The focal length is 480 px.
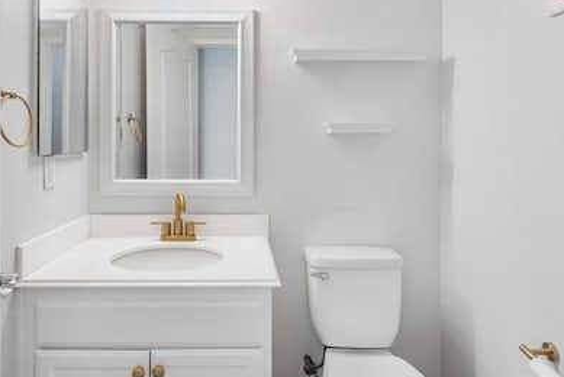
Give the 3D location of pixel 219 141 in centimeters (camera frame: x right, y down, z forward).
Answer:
(-28, -21, 210)

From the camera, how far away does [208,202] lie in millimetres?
2122

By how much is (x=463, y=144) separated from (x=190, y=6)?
1.29 m

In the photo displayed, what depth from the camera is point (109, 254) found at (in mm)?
1786

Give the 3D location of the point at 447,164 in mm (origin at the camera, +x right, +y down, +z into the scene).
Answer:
(711, -110, 2137)

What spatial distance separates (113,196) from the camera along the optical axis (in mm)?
2071

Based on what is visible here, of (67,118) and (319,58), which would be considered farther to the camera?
(319,58)

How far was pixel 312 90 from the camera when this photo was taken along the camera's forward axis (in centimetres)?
211

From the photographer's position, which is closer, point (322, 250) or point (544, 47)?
point (544, 47)

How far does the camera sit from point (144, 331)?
1.50 m

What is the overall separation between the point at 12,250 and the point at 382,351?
56.1 inches

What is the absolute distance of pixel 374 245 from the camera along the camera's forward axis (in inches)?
86.4

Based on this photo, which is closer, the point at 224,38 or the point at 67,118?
the point at 67,118

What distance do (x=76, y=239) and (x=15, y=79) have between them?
756mm

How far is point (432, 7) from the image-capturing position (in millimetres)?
2122

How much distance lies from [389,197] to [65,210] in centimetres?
137

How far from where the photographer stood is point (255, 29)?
2.05 meters

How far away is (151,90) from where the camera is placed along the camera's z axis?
2028 millimetres

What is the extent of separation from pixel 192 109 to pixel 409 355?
4.82 ft

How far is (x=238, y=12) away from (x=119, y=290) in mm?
1258

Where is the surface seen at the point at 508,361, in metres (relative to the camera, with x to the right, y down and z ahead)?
(0.75, 0.58, 1.74)
